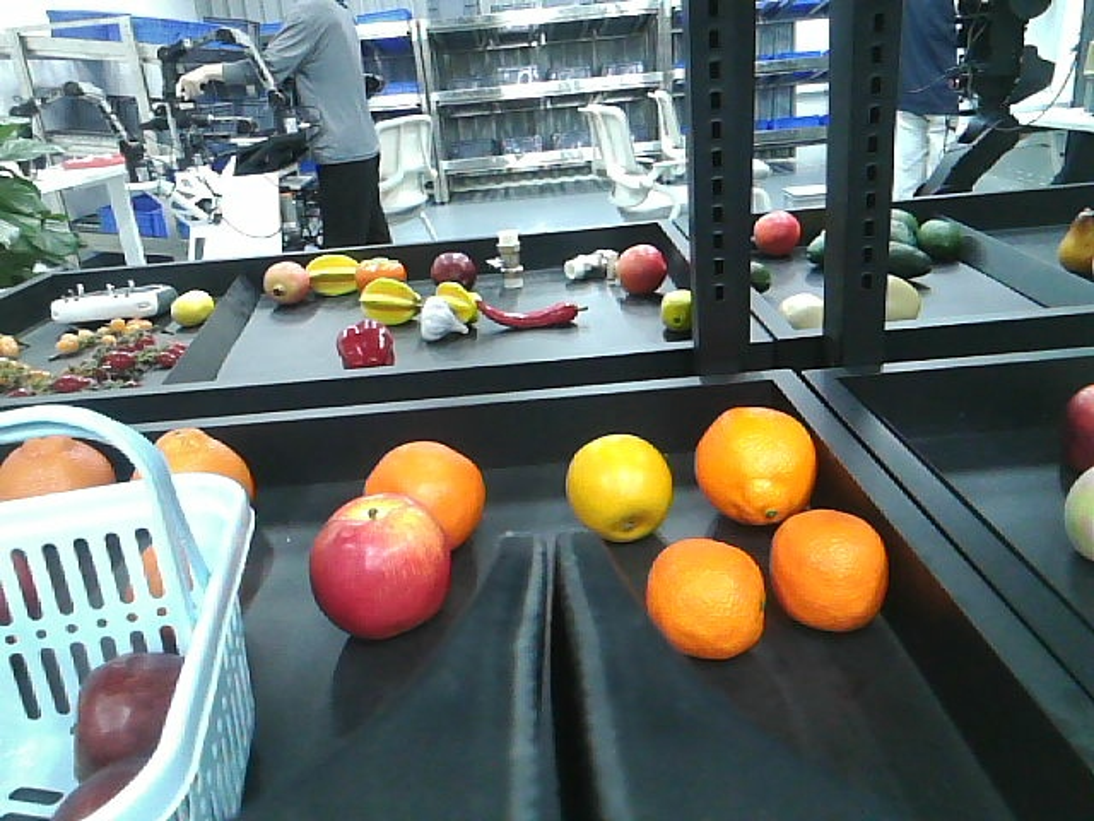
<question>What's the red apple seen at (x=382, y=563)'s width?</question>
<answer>9.4 centimeters</answer>
